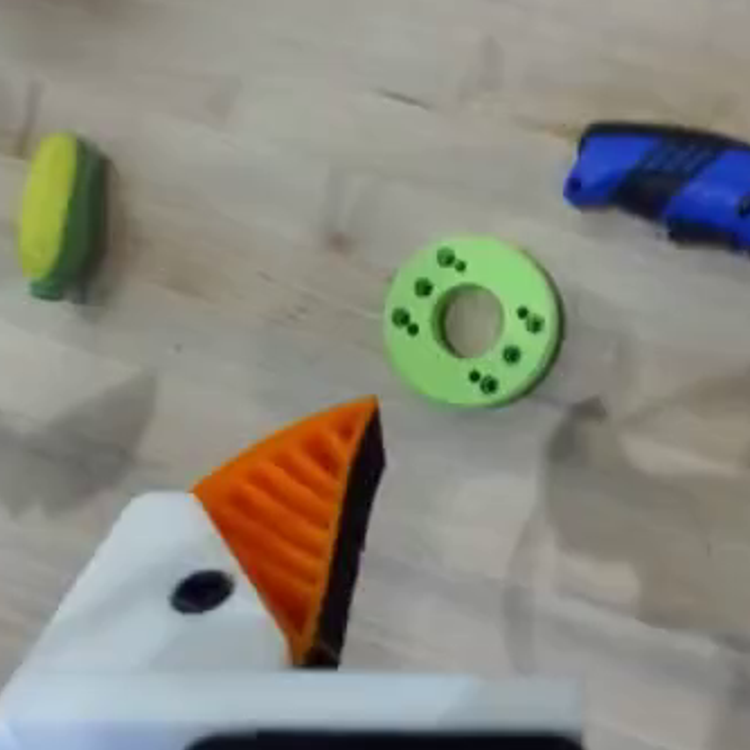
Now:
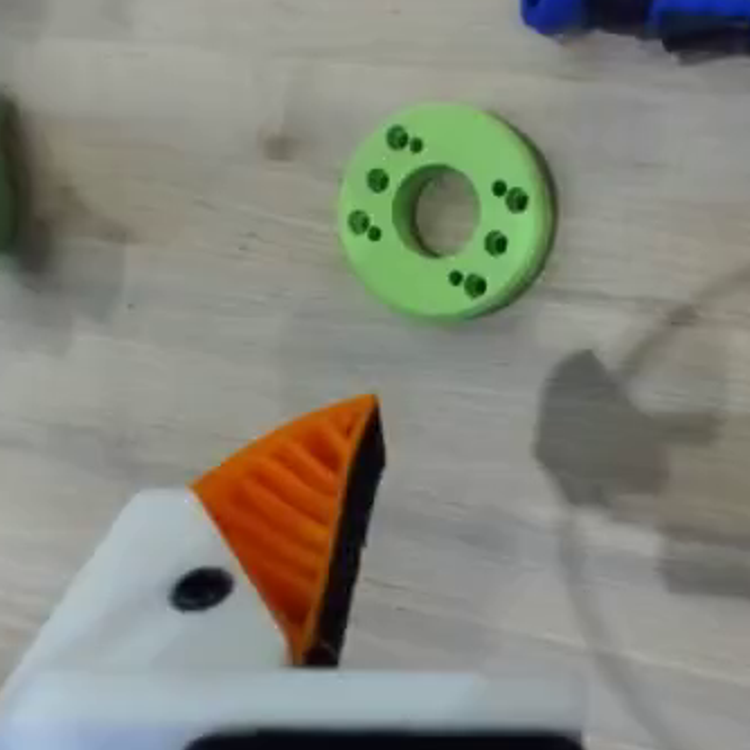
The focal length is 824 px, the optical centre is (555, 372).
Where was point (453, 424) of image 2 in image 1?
[447, 495]
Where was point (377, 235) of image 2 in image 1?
[414, 330]
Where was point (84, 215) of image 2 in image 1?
[152, 265]
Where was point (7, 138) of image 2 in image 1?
[98, 188]
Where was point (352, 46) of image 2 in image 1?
[418, 176]
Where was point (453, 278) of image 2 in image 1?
[472, 375]
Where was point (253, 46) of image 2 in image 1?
[334, 158]
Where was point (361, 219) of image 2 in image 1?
[403, 315]
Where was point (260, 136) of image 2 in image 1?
[326, 231]
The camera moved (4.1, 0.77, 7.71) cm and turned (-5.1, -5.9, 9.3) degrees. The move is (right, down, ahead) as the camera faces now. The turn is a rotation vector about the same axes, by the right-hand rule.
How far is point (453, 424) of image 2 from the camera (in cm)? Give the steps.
Match in image 1: (447, 495)
Lens distortion: small
With the camera's turn undone = (447, 495) rotated by (5.1, 5.9, -9.3) degrees = (548, 429)
Parallax in x = 548 − 453 = 95 px
Pixels from centre = 548 − 555 = -7 px
Depth = (focal length × move right − pixels from centre × move ahead) ÷ parallax = (824 × 4.1 − (-7) × 7.71) ÷ 95 = (3378.4 − (-53.97)) ÷ 95 = 3432.37 ÷ 95 = 36.1 cm
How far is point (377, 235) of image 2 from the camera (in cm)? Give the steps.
Match in image 1: (414, 330)
Lens distortion: small
With the camera's turn undone = (414, 330) rotated by (5.1, 5.9, -9.3) degrees = (488, 274)
Parallax in x = 488 − 377 = 111 px
Pixels from centre = 488 − 555 = -67 px
Depth = (focal length × move right − pixels from centre × move ahead) ÷ parallax = (824 × 4.1 − (-67) × 7.71) ÷ 111 = (3378.4 − (-516.57)) ÷ 111 = 3894.97 ÷ 111 = 35.1 cm
